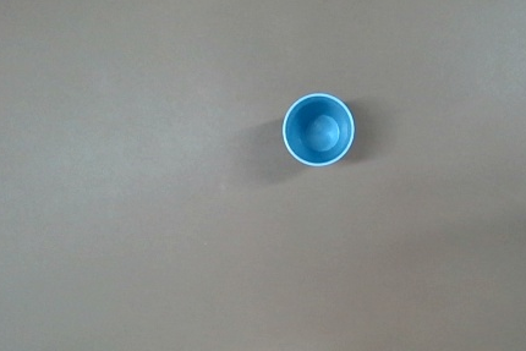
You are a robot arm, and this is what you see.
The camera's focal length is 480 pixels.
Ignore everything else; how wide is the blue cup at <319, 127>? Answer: 8.2 centimetres.
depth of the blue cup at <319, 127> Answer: 58.6 centimetres.
